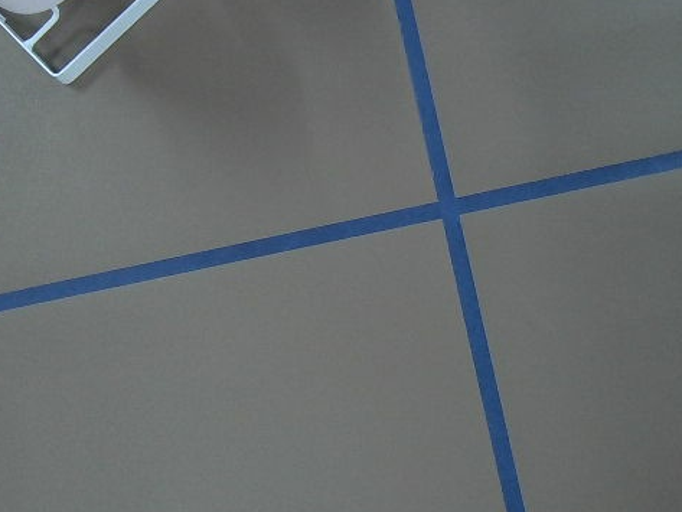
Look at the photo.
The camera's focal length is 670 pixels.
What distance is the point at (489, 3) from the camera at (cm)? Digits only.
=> 38.9
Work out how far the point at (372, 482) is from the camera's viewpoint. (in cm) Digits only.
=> 37.1
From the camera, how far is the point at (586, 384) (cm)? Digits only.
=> 36.9
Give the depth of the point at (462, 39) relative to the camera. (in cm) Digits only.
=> 38.8
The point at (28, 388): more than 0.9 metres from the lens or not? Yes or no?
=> No.
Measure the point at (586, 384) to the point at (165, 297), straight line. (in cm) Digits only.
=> 24.2
